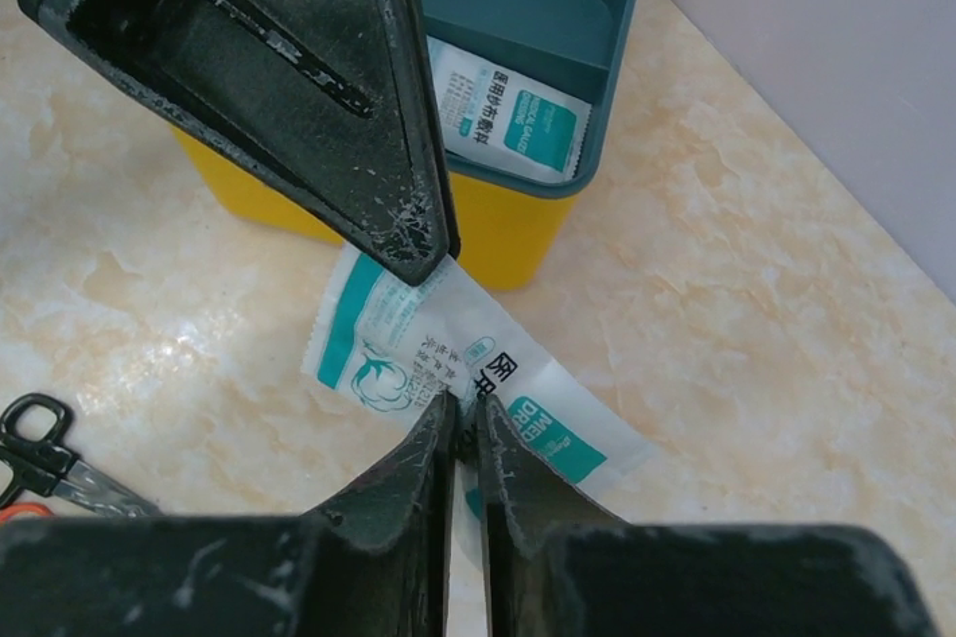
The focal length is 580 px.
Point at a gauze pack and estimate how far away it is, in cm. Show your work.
Position in the image: (408, 342)
Endpoints: (327, 288), (640, 461)
Span in the image = sqrt((640 - 327)**2 + (461 - 288)**2) = 358 px
Real span ~ 9.5 cm
Depth = focal length * real span / span in the image = 580 * 9.5 / 358 = 15.4 cm
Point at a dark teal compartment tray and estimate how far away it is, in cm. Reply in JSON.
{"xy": [551, 38], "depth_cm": 30.6}
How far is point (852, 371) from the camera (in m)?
0.38
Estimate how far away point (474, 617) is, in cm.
30.8
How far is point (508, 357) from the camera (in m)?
0.15
